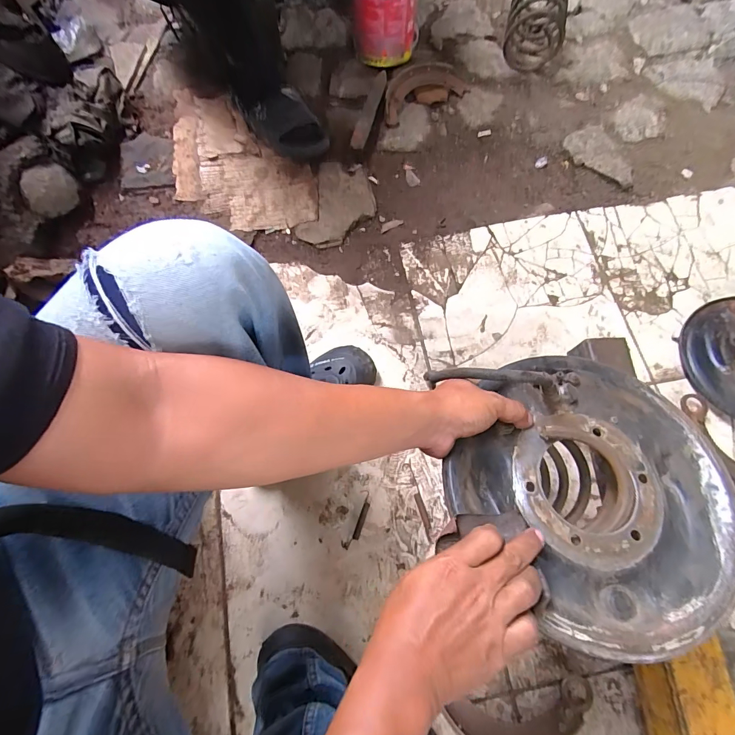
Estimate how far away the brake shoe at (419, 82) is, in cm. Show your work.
Edges: (385, 122), (467, 85)
Real size across the line of sight: about 22.1 cm
Size in the image = sqrt((467 - 385)^2 + (122 - 85)^2) = 90 px
Focal length: about 390 px
Depth = focal length * real size / size in the image = 390 * 22.1 / 90 = 95.8 cm
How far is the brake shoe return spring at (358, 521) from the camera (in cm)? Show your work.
Edges: (369, 495), (343, 547)
Real size across the line of sight: about 9.7 cm
Size in the image = sqrt((369 - 343)^2 + (547 - 495)^2) = 58 px
Depth = focal length * real size / size in the image = 390 * 9.7 / 58 = 65.2 cm
